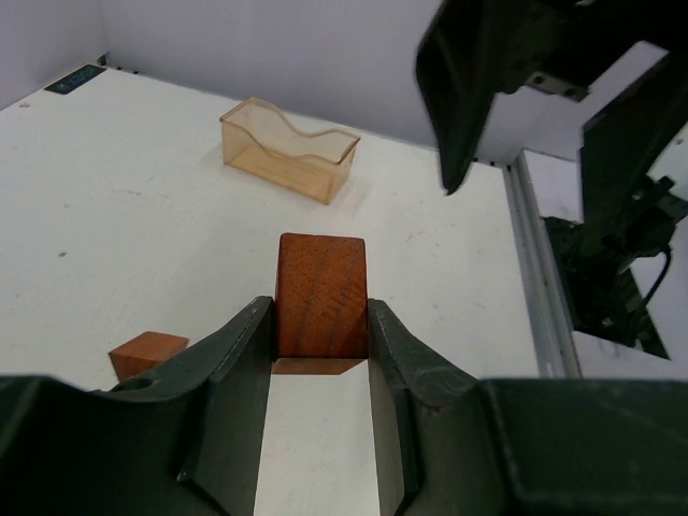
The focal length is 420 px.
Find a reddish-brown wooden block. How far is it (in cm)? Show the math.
Position in the image: (152, 348)
Edge pixels: (114, 368), (174, 335)
Apparent span = sqrt((174 - 114)^2 + (368 - 335)^2) = 68 px
Real span: about 4.3 cm
Depth = focal length * real span / apparent span = 420 * 4.3 / 68 = 26.6 cm
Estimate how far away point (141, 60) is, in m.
0.734
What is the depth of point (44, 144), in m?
0.517
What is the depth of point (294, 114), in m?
0.700
